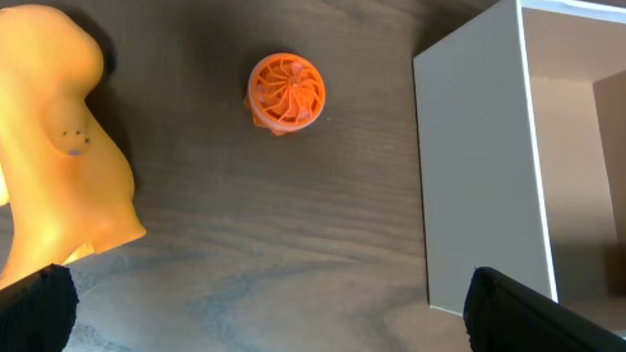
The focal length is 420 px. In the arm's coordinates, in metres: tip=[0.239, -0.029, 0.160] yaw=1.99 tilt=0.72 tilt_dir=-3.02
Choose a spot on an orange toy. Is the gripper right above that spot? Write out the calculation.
Orange toy: at (284, 98)
Spot straight below the gripper: (191, 256)
Gap right in the picture ≈ 0.052 m
Gap up in the picture ≈ 0.099 m
Picture right, in the arm's axes = (cos(yaw), sin(yaw)) = (cos(1.99), sin(1.99)) = (-0.407, 0.913)
Picture up, in the arm's axes = (-sin(yaw), cos(yaw)) = (-0.913, -0.407)
Move = gap right × picture right + gap up × picture up = 0.052 × (-0.407, 0.913) + 0.099 × (-0.913, -0.407) = (-0.112, 0.007) m
Target = tip + move = (0.239, -0.029) + (-0.112, 0.007) = (0.127, -0.022) m
Length of the move = √((-0.112)² + 0.007²) = 0.112 m
Lined up (within 0.02 m)? 0.112 ≥ 0.02, so no
